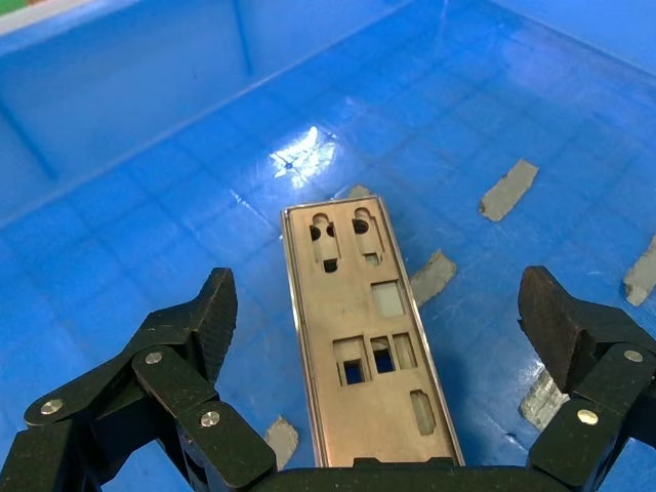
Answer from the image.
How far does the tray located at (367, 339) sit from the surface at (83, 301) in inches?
5.1
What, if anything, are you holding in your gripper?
I'm not holding anything.
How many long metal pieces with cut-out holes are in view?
There is one long metal piece with cut-out holes.
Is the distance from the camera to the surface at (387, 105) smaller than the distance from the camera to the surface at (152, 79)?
no
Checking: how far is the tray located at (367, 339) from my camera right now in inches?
6.5
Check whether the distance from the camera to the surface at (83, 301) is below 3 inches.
no
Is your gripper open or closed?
My gripper is open.
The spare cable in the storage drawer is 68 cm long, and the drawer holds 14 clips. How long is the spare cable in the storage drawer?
The spare cable is 68 cm long.
